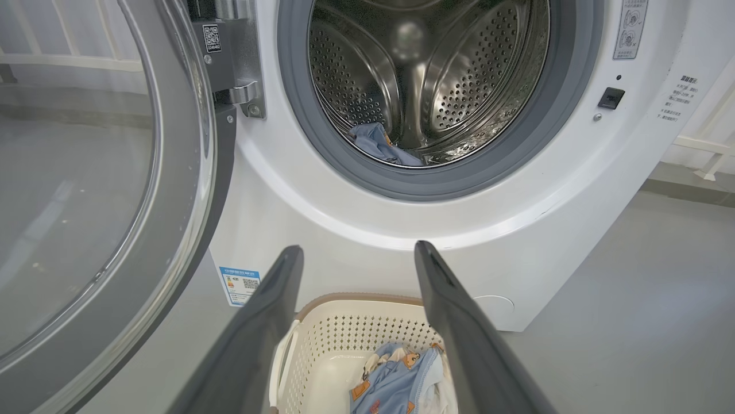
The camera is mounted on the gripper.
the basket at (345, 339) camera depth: 47.7 cm
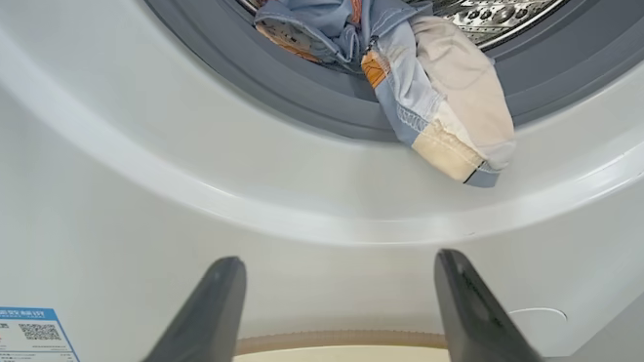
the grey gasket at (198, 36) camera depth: 23.3 cm
